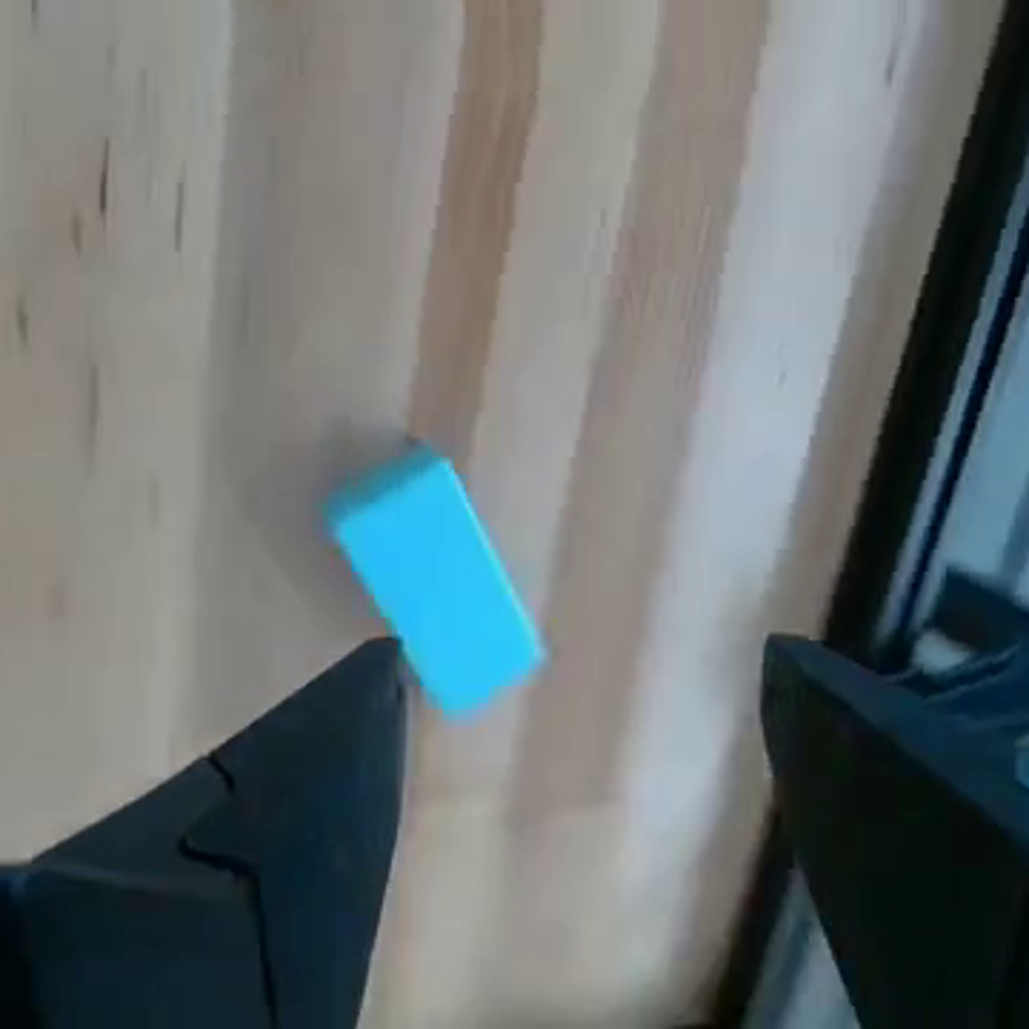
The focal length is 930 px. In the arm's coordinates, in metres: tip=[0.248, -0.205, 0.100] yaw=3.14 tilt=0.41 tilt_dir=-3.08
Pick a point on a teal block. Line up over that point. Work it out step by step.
Teal block: at (410, 533)
Where the gripper would land: (352, 447)
Offset right in the image ≈ 0.008 m
Offset up in the image ≈ -0.016 m
Image right, in the arm's axes = (cos(yaw), sin(yaw)) = (cos(3.14), sin(3.14)) = (-1.000, 0.002)
Image up, in the arm's axes = (-sin(yaw), cos(yaw)) = (-0.002, -1.000)
Move = offset right * image right + offset up * image up = 0.008 * (-1.000, 0.002) + (-0.016) * (-0.002, -1.000) = (-0.008, 0.016) m
Goal = tip + move = (0.248, -0.205) + (-0.008, 0.016) = (0.240, -0.189) m
Length of the move = sqrt((-0.008)^2 + 0.016^2) = 0.018 m
Lined up before the move (within 0.02 m)? 0.018 < 0.02, so yes
